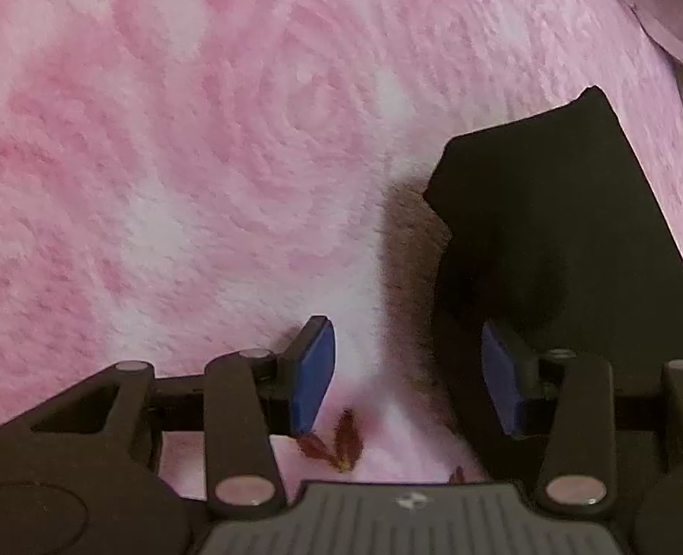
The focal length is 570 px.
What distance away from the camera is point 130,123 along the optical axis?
0.14m

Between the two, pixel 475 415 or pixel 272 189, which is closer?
pixel 272 189

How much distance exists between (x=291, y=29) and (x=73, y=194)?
0.343 ft

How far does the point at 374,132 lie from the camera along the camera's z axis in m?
0.21

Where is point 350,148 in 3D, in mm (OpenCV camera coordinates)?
(3, -48, 204)

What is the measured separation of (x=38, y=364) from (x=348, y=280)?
10.9 centimetres

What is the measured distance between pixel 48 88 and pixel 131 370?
2.94 inches

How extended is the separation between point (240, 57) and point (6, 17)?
0.257ft

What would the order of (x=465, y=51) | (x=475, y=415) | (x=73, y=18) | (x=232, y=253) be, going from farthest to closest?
(x=465, y=51) > (x=475, y=415) > (x=232, y=253) > (x=73, y=18)

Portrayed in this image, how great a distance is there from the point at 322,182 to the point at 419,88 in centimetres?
8.8

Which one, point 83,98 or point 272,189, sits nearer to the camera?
point 83,98

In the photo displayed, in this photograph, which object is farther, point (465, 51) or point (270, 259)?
point (465, 51)

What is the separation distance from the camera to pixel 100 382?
0.09 m

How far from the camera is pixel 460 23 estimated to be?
0.29 metres

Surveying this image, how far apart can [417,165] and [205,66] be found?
0.11 m

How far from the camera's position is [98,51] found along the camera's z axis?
0.13 m

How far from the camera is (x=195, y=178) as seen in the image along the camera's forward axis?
15.3 cm

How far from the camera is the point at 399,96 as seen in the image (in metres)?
0.23

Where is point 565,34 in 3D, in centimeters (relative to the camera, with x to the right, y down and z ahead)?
(19.6, -21.3, 43.7)

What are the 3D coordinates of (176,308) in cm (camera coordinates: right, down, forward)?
(-4.3, 0.9, 14.4)

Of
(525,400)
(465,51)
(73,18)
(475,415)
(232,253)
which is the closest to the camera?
(525,400)

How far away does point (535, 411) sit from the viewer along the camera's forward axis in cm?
9.7

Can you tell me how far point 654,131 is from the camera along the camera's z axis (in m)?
0.66
